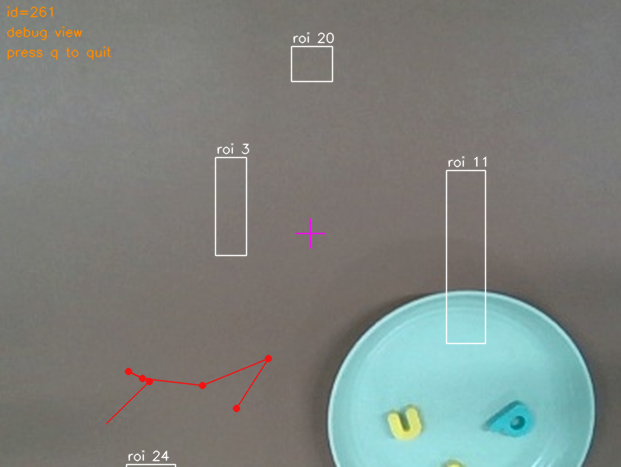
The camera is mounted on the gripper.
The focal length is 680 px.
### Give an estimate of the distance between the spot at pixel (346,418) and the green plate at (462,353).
10.0 cm

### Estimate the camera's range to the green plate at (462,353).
49.9 cm

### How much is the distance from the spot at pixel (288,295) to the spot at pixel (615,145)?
26.0 cm

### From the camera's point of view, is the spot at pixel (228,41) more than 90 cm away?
No

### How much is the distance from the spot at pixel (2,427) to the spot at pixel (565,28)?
51.1 cm

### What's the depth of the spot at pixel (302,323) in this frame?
50.7 cm

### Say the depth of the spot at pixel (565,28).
47.6 cm

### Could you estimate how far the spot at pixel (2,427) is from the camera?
52.6 cm

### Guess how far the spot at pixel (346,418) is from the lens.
49.8 cm

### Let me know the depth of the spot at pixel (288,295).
50.5 cm

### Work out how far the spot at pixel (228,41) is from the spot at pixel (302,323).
20.7 cm

